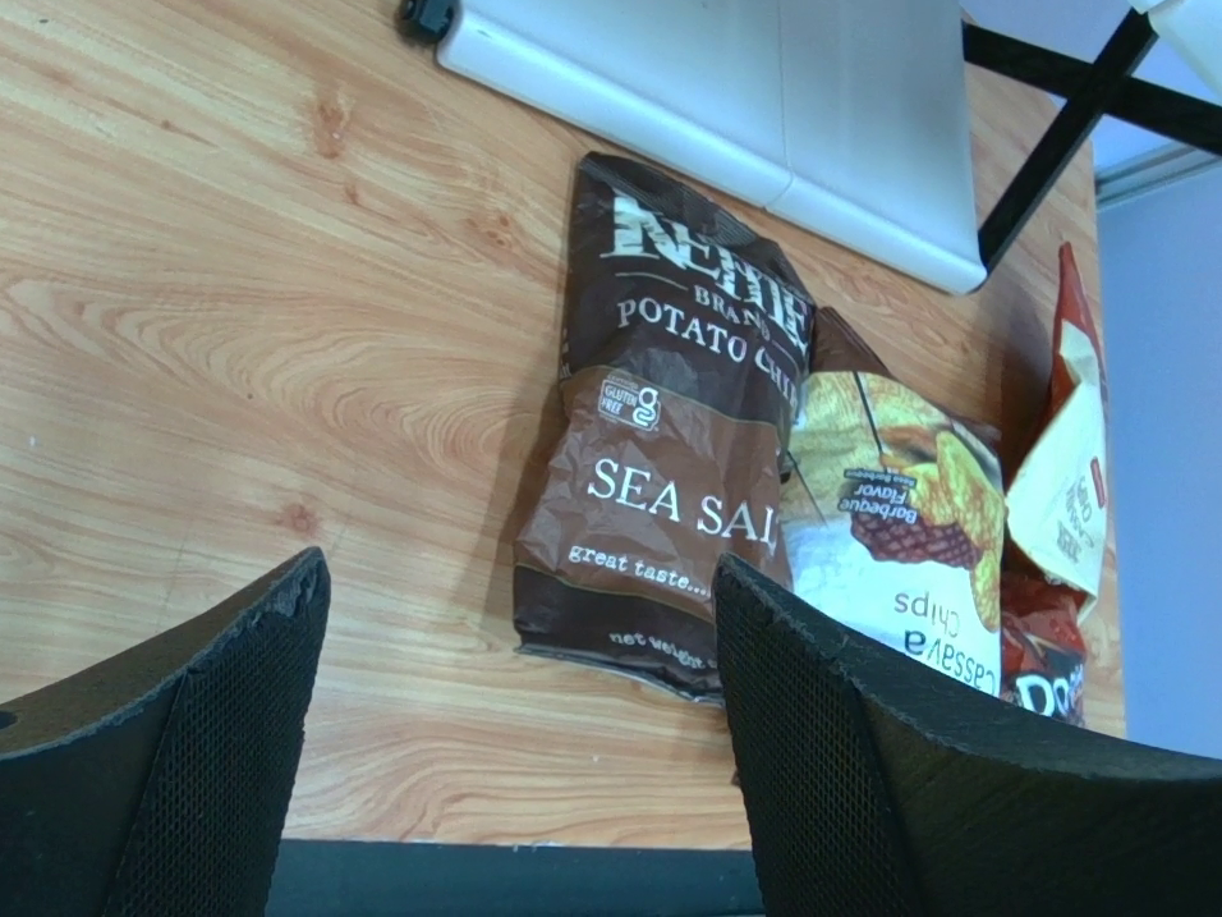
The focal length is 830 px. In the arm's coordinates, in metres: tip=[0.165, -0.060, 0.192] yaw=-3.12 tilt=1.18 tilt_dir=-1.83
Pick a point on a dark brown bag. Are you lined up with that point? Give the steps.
Dark brown bag: at (690, 305)
Going straight down, the gripper lands at: (229, 603)
Offset right in the picture ~ 0.191 m
Offset up in the picture ~ 0.148 m
Picture right, in the arm's axes = (cos(yaw), sin(yaw)) = (cos(-3.12), sin(-3.12)) = (-1.000, -0.022)
Picture up, in the arm's axes = (-sin(yaw), cos(yaw)) = (0.022, -1.000)
Move = offset right * picture right + offset up * picture up = 0.191 * (-1.000, -0.022) + 0.148 * (0.022, -1.000) = (-0.188, -0.152) m
Goal = tip + move = (0.165, -0.060) + (-0.188, -0.152) = (-0.023, -0.212) m
Distance to move = sqrt((-0.188)**2 + (-0.152)**2) = 0.242 m
Lined up (within 0.02 m)? 0.242 >= 0.02, so no
